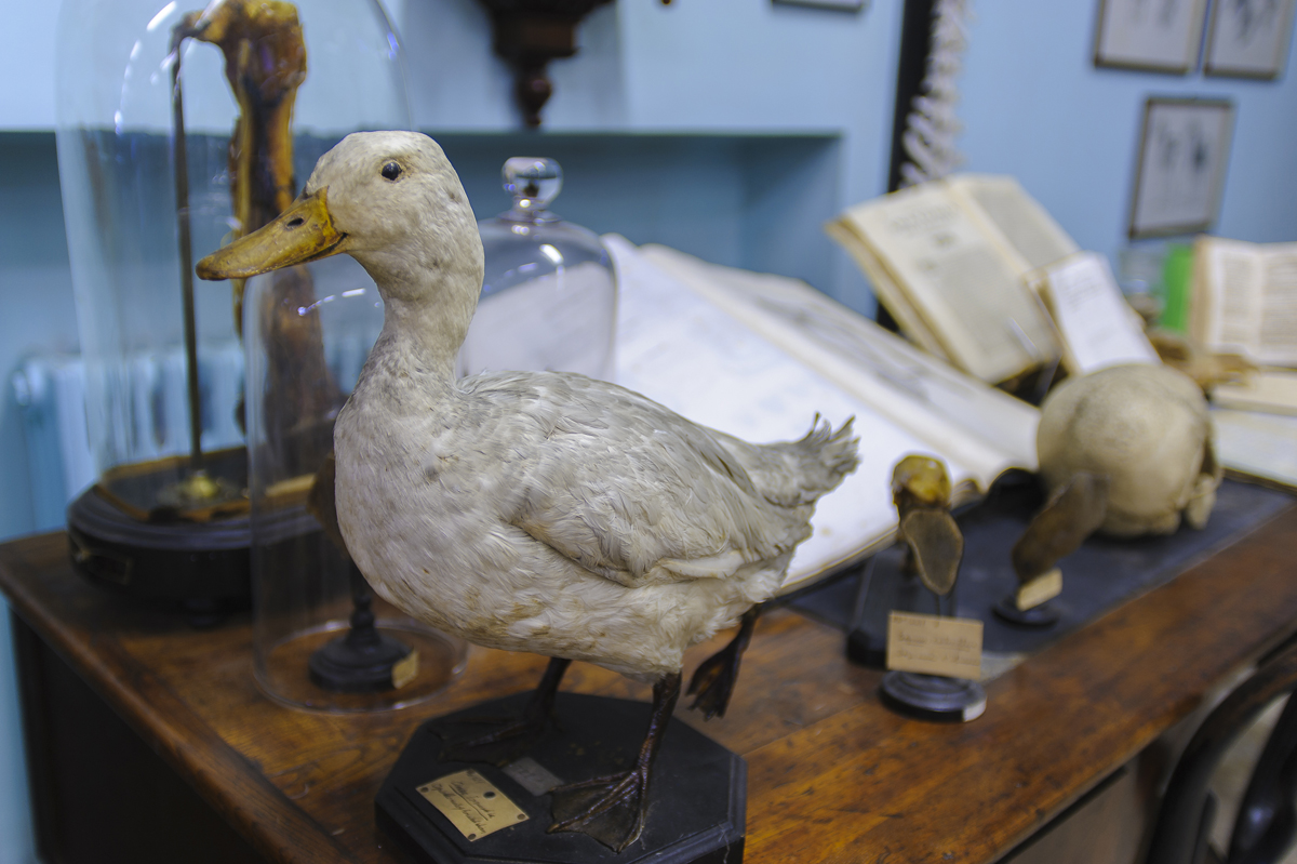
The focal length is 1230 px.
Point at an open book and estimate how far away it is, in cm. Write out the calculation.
Location: (805, 375)
Opposite edges: (618, 290), (1031, 468)
Span in pixels = sqrt((1031 - 618)^2 + (468 - 290)^2) = 450 px
Actual span: about 44.6 cm
Depth = focal length * actual span / span in pixels = 1230 * 44.6 / 450 = 121.9 cm
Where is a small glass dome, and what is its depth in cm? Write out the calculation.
Location: (543, 286)
Opposite edges: (532, 158), (547, 369)
Span in pixels = sqrt((547 - 532)^2 + (369 - 158)^2) = 212 px
Actual span: about 17.6 cm
Depth = focal length * actual span / span in pixels = 1230 * 17.6 / 212 = 102.1 cm
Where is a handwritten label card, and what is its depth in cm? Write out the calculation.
Location: (472, 803)
Opposite edges: (424, 784), (524, 822)
Span in pixels = sqrt((524 - 424)^2 + (822 - 784)^2) = 107 px
Actual span: about 6.3 cm
Depth = focal length * actual span / span in pixels = 1230 * 6.3 / 107 = 72.4 cm
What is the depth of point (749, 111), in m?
1.51
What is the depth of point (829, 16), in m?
1.59
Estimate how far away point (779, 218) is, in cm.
173.1
